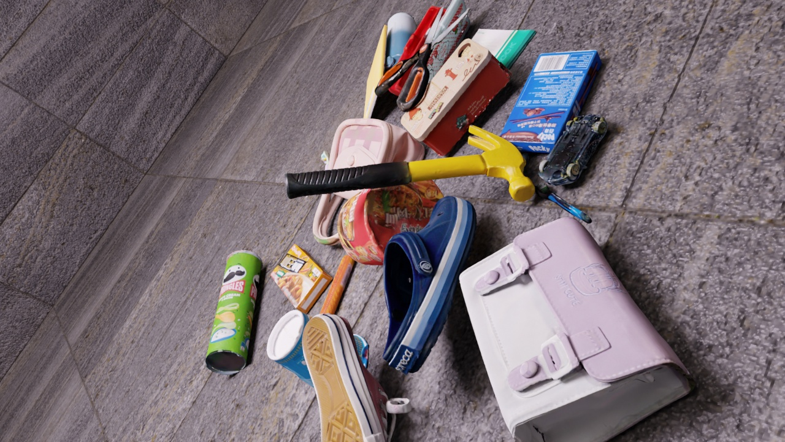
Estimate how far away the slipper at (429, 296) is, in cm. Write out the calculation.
Edge pixels: (451, 196), (395, 369)
Physical size across the line of sight ≈ 21.2 cm
Size in pixels = √((451 − 395)² + (369 − 196)²) = 182 px
Focal length ≈ 560 px
Distance = focal length × physical size ÷ size in pixels = 560 × 21.2 ÷ 182 = 65.2 cm
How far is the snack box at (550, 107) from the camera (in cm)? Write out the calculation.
Edge pixels: (576, 50), (526, 152)
Physical size across the line of sight ≈ 15.0 cm
Size in pixels = √((576 − 526)² + (152 − 50)²) = 114 px
Distance = focal length × physical size ÷ size in pixels = 560 × 15.0 ÷ 114 = 73.7 cm
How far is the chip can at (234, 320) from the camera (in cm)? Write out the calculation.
Edge pixels: (249, 250), (223, 374)
Physical size across the line of sight ≈ 23.4 cm
Size in pixels = √((249 − 223)² + (374 − 250)²) = 127 px
Distance = focal length × physical size ÷ size in pixels = 560 × 23.4 ÷ 127 = 103.2 cm
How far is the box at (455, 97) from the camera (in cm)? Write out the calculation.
Edge pixels: (491, 53), (418, 140)
Physical size across the line of sight ≈ 17.8 cm
Size in pixels = √((491 − 418)² + (140 − 53)²) = 114 px
Distance = focal length × physical size ÷ size in pixels = 560 × 17.8 ÷ 114 = 87.4 cm
